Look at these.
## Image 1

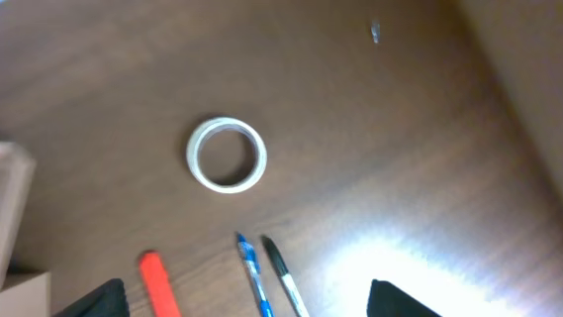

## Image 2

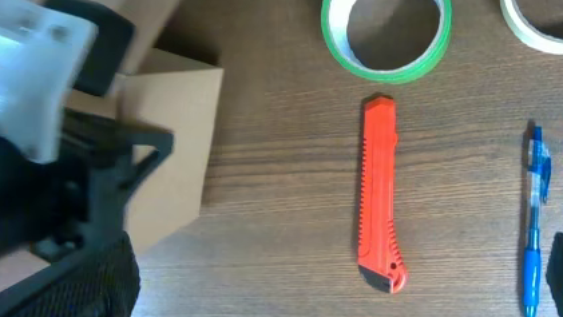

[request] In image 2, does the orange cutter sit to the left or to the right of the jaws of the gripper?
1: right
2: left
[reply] 1
